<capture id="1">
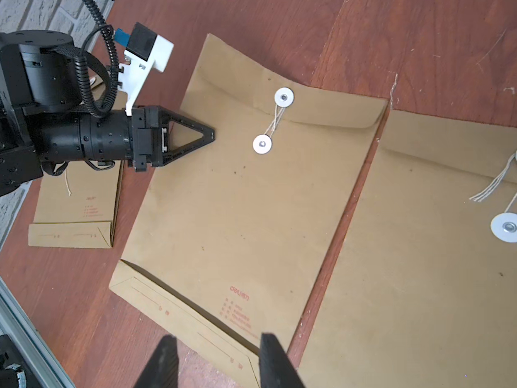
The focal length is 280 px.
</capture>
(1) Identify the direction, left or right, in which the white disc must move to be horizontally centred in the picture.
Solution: Left.
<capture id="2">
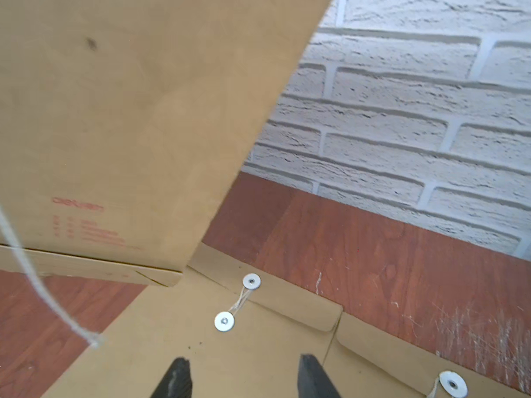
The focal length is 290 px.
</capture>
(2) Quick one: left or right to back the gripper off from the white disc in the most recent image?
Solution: Left.
